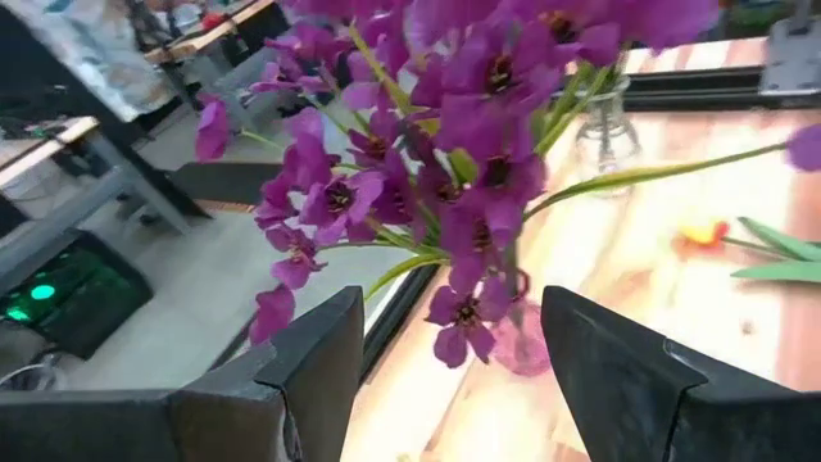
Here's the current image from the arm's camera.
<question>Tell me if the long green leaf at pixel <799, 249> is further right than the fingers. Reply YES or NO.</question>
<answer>YES</answer>
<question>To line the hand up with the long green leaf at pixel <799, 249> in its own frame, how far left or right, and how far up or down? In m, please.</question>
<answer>Go 0.321 m to the right and 0.078 m down.</answer>
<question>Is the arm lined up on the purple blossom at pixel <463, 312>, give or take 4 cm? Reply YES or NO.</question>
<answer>YES</answer>
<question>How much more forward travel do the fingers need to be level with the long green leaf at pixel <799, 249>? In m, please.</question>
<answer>0.234 m in the pointing direction.</answer>
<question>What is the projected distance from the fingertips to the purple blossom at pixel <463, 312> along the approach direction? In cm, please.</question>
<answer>That'd be 3.1 cm.</answer>
